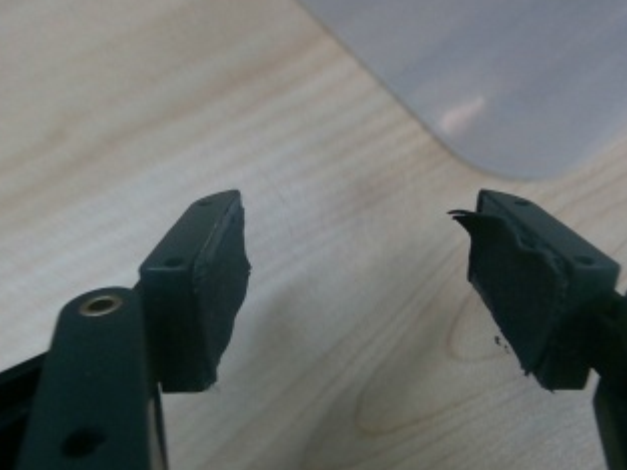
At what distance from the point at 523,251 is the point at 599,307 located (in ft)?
0.052

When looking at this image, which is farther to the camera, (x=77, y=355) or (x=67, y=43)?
(x=67, y=43)

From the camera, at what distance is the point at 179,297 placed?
0.243 feet

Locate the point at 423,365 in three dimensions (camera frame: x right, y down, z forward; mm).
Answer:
(29, 34, 113)

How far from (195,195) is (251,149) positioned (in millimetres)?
23

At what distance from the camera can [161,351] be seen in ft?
0.253

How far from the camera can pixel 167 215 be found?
134mm

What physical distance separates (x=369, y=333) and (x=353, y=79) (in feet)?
0.291

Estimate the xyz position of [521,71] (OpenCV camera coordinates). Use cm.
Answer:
(7.3, -5.8, 14.9)

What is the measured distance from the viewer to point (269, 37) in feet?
0.532

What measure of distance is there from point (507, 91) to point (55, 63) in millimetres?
164

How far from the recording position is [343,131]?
0.469ft

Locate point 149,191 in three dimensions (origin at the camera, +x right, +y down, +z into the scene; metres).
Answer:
(-0.052, -0.014, 0.138)

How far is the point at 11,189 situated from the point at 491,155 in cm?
15.4

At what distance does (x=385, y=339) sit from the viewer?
0.116 metres

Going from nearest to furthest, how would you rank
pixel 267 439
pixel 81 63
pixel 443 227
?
1. pixel 267 439
2. pixel 443 227
3. pixel 81 63

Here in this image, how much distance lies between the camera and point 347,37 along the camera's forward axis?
0.523 feet

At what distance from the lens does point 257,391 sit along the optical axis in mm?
112

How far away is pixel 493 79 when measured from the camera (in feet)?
0.485

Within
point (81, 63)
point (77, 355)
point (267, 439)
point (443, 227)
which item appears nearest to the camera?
point (77, 355)

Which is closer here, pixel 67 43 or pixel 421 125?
pixel 421 125

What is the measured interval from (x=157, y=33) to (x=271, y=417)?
144mm

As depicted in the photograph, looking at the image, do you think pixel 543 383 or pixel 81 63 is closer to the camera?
pixel 543 383
